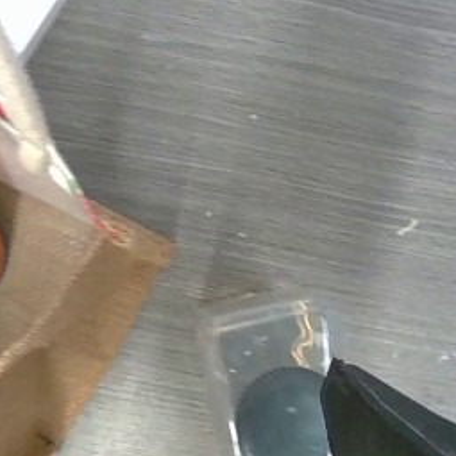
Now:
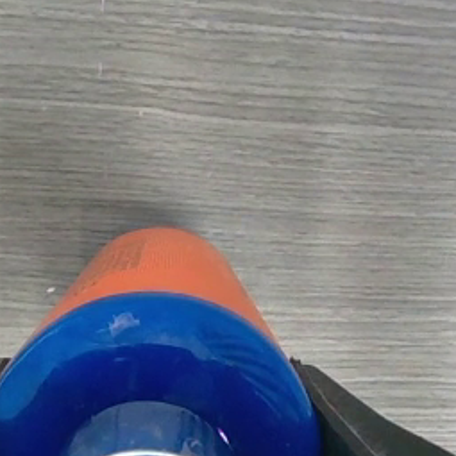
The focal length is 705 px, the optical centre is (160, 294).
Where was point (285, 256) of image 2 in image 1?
[417, 118]
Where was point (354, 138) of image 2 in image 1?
out of view
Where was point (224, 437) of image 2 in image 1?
moved
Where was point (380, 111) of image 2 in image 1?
out of view
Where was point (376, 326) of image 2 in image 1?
out of view
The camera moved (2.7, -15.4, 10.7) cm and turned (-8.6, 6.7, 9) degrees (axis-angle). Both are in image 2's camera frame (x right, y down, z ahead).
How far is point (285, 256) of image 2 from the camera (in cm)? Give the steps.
In image 1: (417, 118)
Lens distortion: small
Corrected for the turn = (417, 118) rotated by (8.6, -6.7, -9) degrees = (299, -25)
Disparity in y = -25 - 256 = -281 px
Pixels from centre = -25 - 294 = -319 px
Depth = (focal length * move down - pixels from centre * move ahead) / disparity = (705 * (-15.4) - (-319) * 10.7) / (-281) = (-10857 - (-3413.3)) / (-281) = -7443.7 / (-281) = 26.5 cm
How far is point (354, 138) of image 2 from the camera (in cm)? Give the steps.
In image 1: out of view, so can't triangulate
Estimated depth: about 25.9 cm
